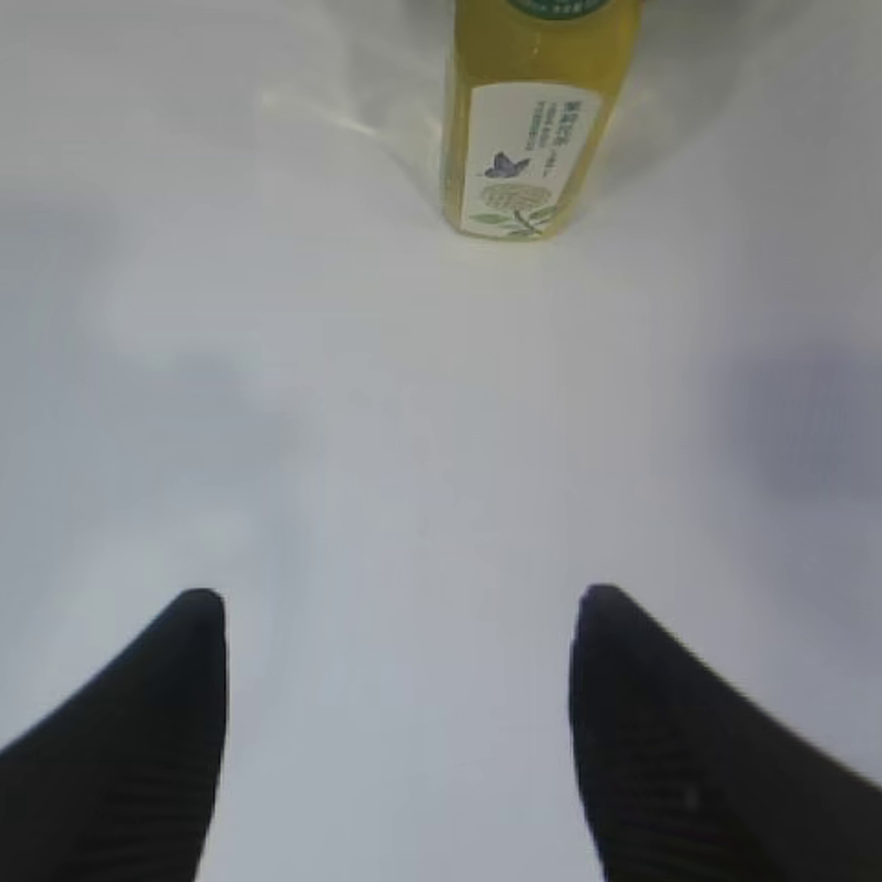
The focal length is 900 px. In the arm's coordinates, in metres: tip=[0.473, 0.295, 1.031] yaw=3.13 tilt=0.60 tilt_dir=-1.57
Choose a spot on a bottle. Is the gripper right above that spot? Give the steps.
Bottle: pixel (537, 65)
Where the gripper would land: (392, 635)
Error right in the picture ≈ 0.045 m
Error up in the picture ≈ 0.180 m
Picture right, in the arm's axes = (cos(yaw), sin(yaw)) = (cos(3.13), sin(3.13)) = (-1.000, 0.012)
Picture up, in the arm's axes = (-sin(yaw), cos(yaw)) = (-0.012, -1.000)
Move = error right × picture right + error up × picture up = 0.045 × (-1.000, 0.012) + 0.180 × (-0.012, -1.000) = (-0.047, -0.179) m
Target = tip + move = (0.473, 0.295) + (-0.047, -0.179) = (0.426, 0.116) m
Length of the move = √((-0.047)² + (-0.179)²) = 0.185 m
Lined up (within 0.02 m)? 0.185 ≥ 0.02, so no
